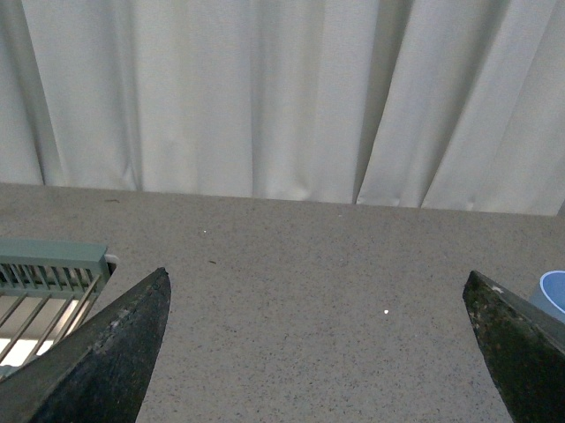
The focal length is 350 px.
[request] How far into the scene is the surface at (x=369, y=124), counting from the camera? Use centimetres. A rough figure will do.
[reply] Roughly 59 centimetres from the viewpoint.
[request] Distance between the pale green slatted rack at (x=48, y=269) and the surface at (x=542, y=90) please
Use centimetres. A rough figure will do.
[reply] About 80 centimetres apart.
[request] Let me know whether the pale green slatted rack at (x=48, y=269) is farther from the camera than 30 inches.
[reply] No.
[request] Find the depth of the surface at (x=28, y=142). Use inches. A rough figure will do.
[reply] Roughly 24 inches.
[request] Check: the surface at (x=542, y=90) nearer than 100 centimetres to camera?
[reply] Yes.
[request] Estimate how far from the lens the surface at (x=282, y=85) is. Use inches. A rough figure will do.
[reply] 22 inches from the camera.
